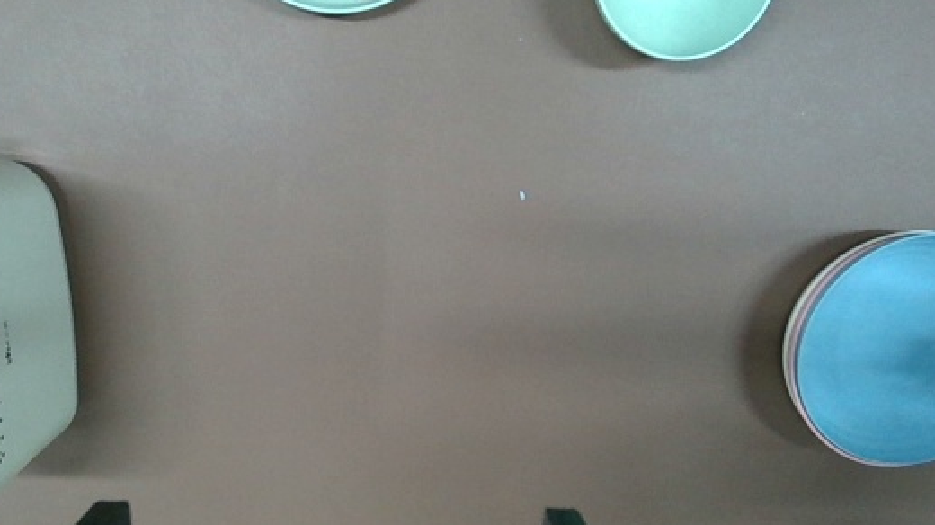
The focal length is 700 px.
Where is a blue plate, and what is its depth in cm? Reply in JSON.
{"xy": [869, 328], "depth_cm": 58.6}
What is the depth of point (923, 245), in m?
0.563
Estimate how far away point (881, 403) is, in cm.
59.6
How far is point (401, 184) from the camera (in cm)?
58.5
